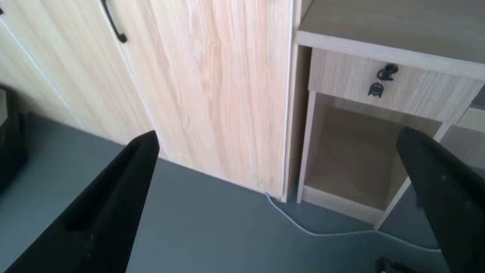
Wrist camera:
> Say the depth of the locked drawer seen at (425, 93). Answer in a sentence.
I'd say 22.6 inches.
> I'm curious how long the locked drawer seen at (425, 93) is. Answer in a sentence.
I'd guess 11.8 inches.
